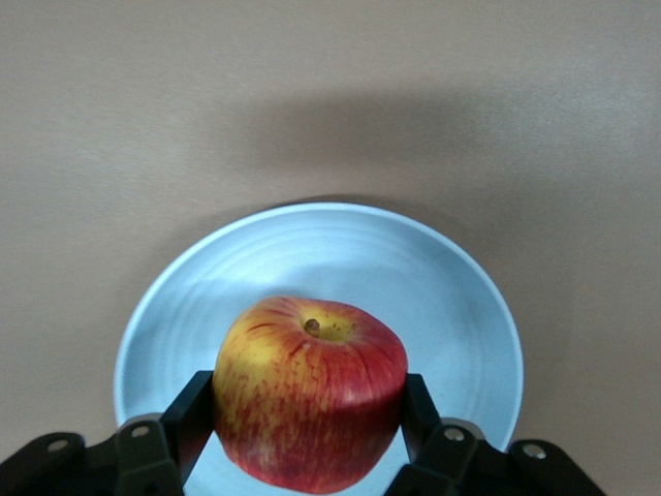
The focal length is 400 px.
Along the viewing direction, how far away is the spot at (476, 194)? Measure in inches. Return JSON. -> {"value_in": 7.8}
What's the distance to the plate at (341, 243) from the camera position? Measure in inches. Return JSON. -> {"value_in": 7.4}
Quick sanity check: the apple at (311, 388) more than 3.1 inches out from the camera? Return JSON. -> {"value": true}
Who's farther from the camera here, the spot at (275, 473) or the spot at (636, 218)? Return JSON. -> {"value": "spot at (636, 218)"}
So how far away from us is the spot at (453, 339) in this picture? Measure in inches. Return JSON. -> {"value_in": 8.0}
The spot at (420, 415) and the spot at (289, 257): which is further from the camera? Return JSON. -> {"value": "spot at (289, 257)"}
